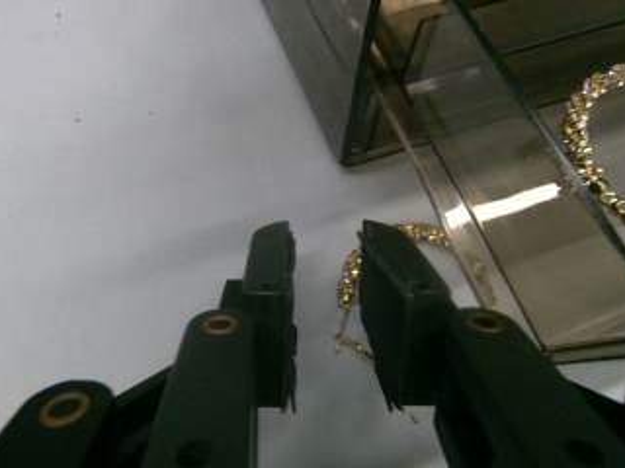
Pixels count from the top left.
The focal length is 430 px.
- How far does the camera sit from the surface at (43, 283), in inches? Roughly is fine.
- That's 4 in.
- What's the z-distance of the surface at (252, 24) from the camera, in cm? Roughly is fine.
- 16 cm, roughly.
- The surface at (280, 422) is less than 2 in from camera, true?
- nope
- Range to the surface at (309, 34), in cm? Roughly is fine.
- That's 12 cm.
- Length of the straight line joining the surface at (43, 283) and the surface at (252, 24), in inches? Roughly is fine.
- Around 5 in, point to point.
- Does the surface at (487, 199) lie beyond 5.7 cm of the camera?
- yep
